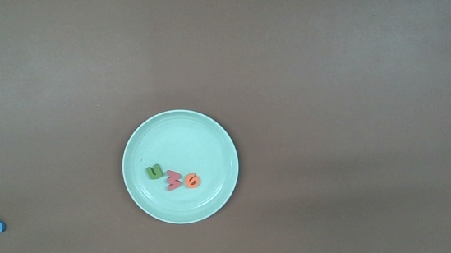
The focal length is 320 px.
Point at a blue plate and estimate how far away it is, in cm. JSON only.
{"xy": [181, 140], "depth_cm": 55.6}
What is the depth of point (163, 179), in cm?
56.7
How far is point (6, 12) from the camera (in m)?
0.534
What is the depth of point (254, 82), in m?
0.544
